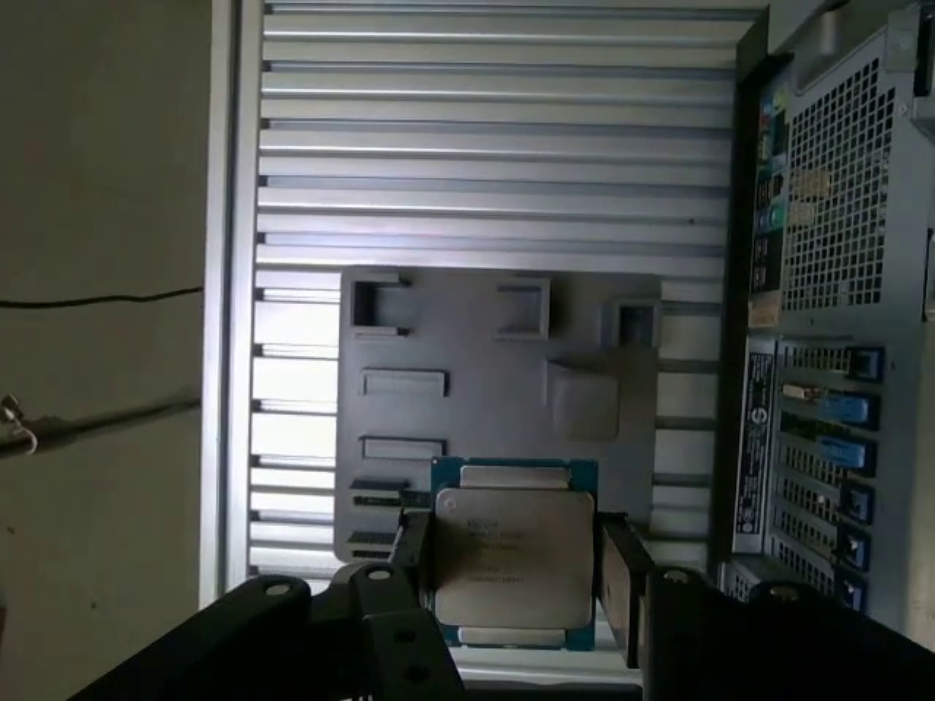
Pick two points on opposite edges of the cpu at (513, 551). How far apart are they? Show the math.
Physical size ≈ 5.0 cm
Edges: (511, 646), (516, 462)
Apparent size = √((516 - 511)² + (646 - 462)²) = 184 px
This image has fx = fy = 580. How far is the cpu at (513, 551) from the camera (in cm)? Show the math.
Distance = focal length · physical size / apparent size = 580 · 5.0 / 184 = 15.8 cm
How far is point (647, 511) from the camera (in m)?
0.395
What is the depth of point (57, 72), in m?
1.231
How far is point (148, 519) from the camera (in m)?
1.264
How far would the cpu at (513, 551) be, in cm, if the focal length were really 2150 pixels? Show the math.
Distance = focal length · physical size / apparent size = 2150 · 5.0 / 184 = 58.4 cm
